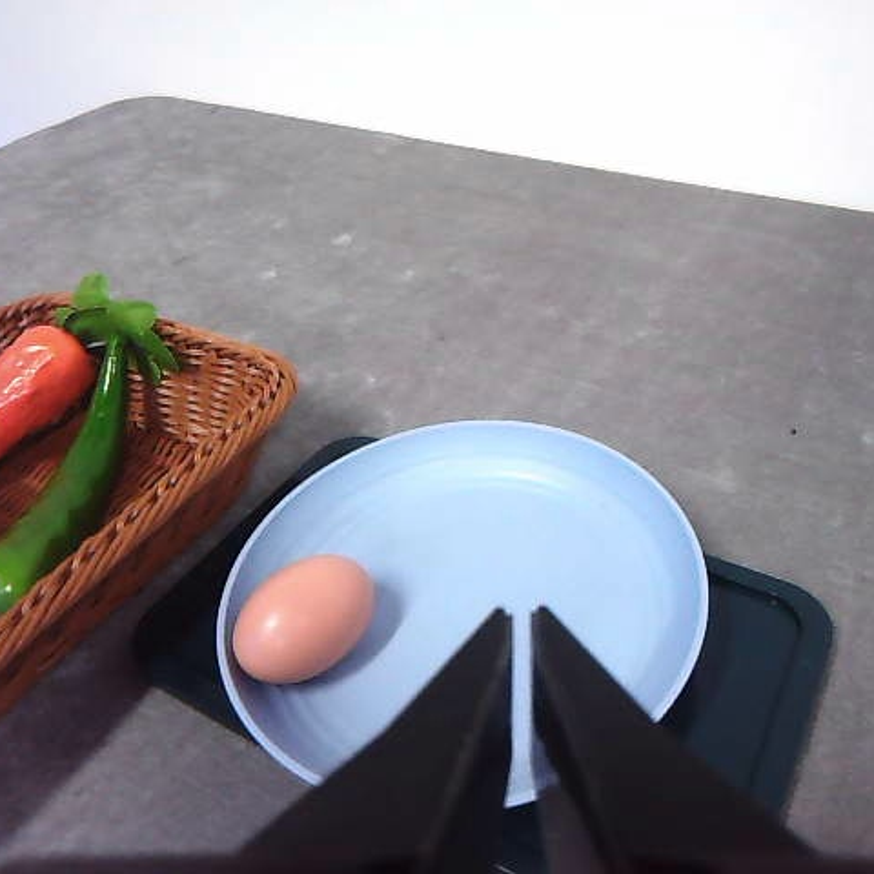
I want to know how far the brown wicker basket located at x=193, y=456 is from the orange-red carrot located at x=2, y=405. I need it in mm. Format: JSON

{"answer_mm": 123}

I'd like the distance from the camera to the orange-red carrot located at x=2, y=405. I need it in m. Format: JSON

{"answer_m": 0.402}

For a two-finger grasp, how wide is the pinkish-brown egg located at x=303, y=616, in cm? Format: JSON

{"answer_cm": 5.8}

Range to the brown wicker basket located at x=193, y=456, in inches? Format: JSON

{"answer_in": 14.0}

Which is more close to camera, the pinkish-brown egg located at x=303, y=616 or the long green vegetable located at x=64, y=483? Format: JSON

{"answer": "pinkish-brown egg"}

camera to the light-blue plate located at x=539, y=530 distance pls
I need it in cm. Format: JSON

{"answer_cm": 38.6}

